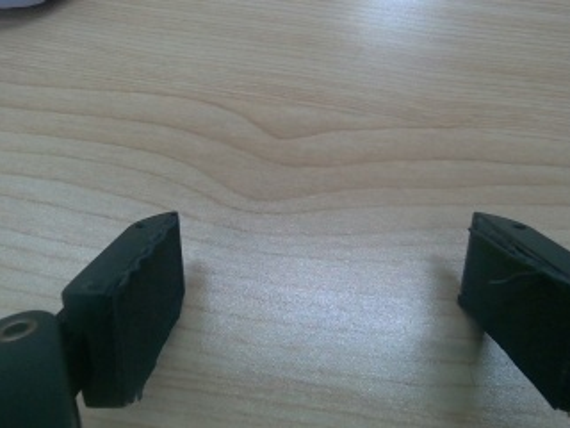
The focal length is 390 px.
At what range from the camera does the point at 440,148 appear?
0.129 m

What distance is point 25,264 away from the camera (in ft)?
0.362

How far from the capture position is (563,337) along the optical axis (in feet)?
0.204

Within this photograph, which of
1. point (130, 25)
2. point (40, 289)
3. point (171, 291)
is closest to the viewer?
point (171, 291)

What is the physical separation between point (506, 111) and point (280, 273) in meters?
0.100

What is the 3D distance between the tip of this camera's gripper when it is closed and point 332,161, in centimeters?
2.8

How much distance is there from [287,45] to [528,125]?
0.305ft

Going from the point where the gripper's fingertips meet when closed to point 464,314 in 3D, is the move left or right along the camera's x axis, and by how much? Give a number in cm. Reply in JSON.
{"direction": "right", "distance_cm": 3.8}

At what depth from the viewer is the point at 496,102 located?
138mm

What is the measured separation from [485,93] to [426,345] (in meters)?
0.095

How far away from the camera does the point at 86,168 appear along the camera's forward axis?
0.126 meters

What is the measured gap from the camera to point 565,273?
63 millimetres

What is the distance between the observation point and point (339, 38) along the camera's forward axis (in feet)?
0.507

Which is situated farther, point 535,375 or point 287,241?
point 287,241

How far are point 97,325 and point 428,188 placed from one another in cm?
9.9

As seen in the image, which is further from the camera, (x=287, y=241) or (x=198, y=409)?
(x=287, y=241)

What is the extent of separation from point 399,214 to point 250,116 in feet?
0.200

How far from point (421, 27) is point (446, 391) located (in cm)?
13.6

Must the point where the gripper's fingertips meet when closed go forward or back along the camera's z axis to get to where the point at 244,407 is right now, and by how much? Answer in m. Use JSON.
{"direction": "back", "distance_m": 0.019}

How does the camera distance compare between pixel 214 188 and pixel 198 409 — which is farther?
pixel 214 188

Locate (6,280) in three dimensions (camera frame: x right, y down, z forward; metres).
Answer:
(-0.078, 0.019, 0.108)

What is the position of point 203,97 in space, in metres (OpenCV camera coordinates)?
(-0.029, -0.042, 0.140)

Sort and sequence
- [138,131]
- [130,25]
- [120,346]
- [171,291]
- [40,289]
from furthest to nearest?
[130,25] → [138,131] → [40,289] → [171,291] → [120,346]

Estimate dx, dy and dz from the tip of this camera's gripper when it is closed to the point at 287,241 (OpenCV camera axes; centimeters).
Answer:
(-0.9, 0.2, 0.1)

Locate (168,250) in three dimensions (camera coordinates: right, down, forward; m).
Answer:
(-0.025, 0.008, 0.082)

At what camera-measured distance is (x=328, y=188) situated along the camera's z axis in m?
0.122

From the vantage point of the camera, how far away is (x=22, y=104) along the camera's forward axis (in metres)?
0.139
